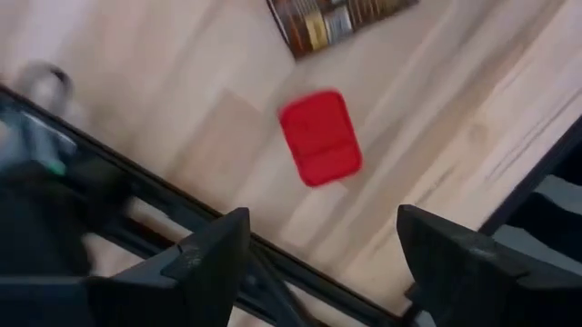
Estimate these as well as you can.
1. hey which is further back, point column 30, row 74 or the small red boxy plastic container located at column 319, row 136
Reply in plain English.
Probably point column 30, row 74.
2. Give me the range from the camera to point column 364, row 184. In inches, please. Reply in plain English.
The camera is 12.2 in from point column 364, row 184.
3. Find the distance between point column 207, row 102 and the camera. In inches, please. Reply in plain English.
I'd estimate 10.9 in.
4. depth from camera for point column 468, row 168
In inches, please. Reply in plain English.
About 12.4 in from the camera.
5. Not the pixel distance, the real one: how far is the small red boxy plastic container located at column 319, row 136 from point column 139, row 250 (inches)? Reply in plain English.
About 8.7 in.
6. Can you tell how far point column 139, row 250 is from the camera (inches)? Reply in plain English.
Roughly 11.7 in from the viewpoint.
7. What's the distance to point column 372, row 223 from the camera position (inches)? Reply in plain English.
Roughly 12.8 in from the viewpoint.
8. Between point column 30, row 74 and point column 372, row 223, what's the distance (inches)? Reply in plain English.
Best guess: 14.1 in.
